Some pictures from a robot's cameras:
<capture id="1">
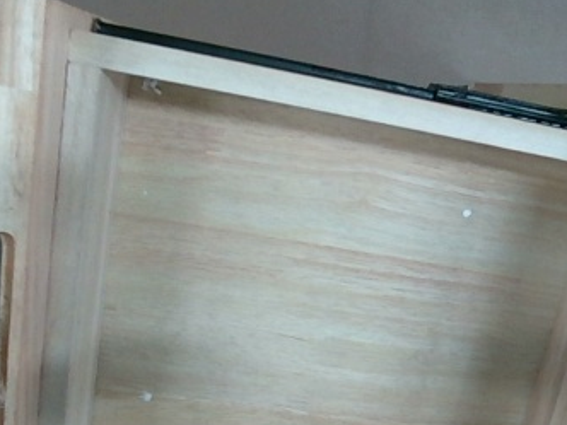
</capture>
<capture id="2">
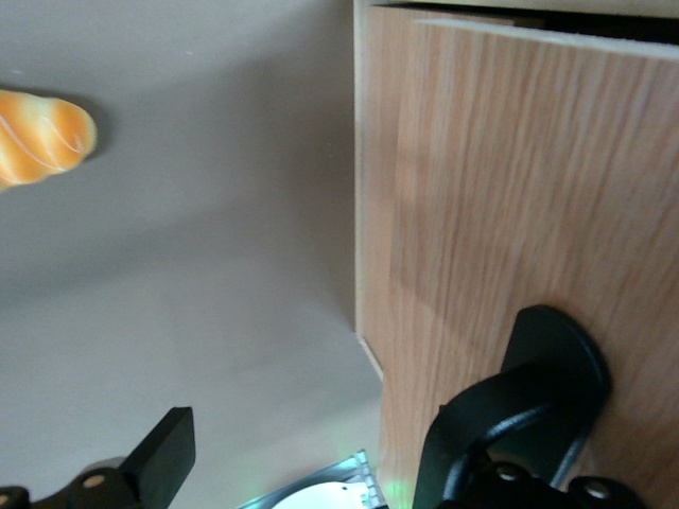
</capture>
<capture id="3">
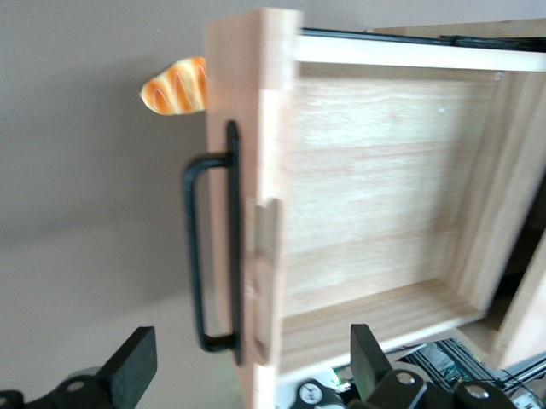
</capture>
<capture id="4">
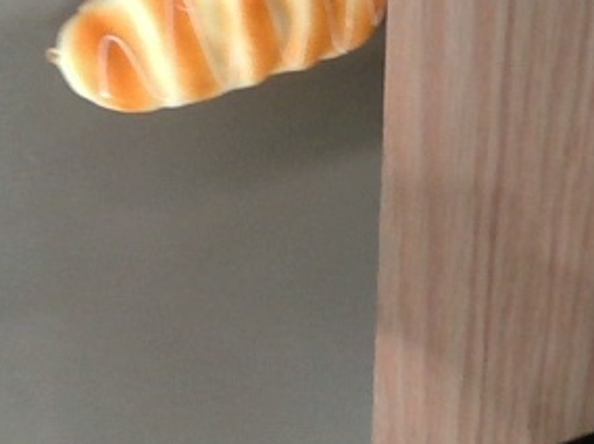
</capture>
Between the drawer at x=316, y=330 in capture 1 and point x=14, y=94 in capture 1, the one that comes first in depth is point x=14, y=94 in capture 1.
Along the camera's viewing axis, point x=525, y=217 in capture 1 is 38 cm out.
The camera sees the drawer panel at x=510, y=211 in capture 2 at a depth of 13 cm.
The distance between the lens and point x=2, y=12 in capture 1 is 25 cm.
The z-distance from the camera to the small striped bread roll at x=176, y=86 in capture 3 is 39 cm.
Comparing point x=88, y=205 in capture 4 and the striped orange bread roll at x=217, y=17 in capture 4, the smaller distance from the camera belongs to the striped orange bread roll at x=217, y=17 in capture 4.
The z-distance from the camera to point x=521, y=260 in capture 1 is 38 cm.
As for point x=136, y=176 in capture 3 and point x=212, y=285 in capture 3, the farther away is point x=212, y=285 in capture 3.
